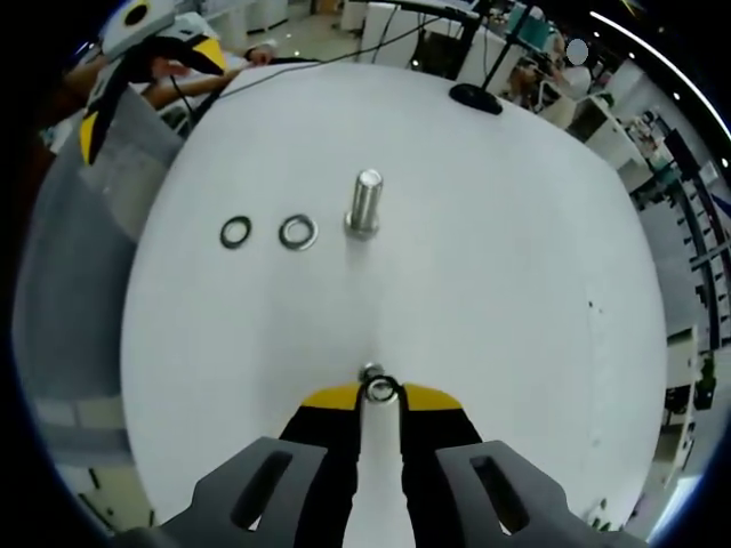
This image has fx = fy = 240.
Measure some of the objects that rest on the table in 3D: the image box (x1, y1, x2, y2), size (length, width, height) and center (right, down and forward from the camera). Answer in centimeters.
silver metal bolt: [345, 169, 383, 240]; [2.7, 2.2, 6.5]; [0.0, -5.2, 18.6] cm

